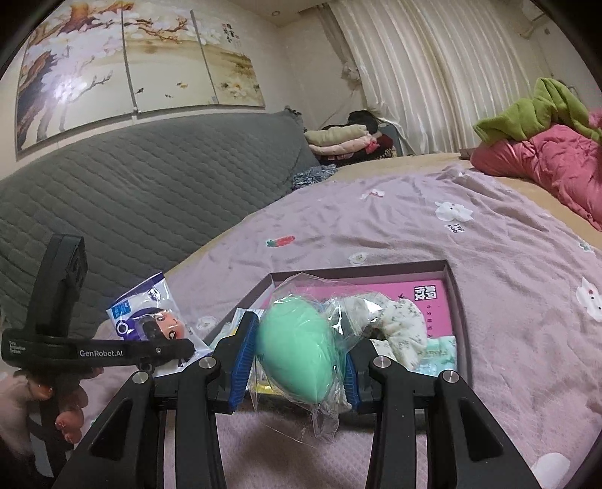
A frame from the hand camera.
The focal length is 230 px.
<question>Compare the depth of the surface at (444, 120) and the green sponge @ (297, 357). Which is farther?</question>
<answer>the surface at (444, 120)</answer>
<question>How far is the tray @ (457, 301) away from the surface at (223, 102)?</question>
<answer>64.6 inches</answer>
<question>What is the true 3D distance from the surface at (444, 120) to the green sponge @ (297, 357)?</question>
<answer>112.5 inches</answer>
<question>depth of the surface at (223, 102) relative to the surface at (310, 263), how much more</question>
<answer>30.9 inches</answer>
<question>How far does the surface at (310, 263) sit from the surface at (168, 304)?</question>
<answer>11.7 inches</answer>
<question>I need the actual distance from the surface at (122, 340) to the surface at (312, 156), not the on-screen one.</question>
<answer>74.2 inches</answer>
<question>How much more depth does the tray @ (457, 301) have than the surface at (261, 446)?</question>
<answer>2.2 inches</answer>
